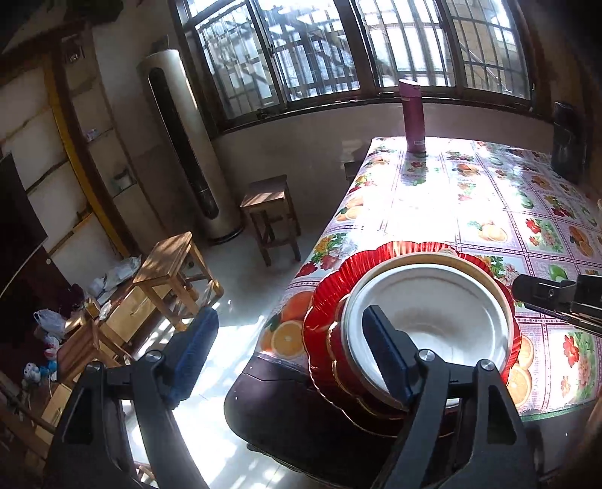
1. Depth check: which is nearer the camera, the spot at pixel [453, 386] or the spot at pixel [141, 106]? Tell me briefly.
the spot at pixel [453, 386]
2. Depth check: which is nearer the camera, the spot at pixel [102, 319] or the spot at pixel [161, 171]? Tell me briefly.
the spot at pixel [102, 319]
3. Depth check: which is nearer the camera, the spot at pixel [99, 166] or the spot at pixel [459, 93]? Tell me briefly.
the spot at pixel [459, 93]
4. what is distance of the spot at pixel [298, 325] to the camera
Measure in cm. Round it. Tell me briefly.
Approximately 24 centimetres.
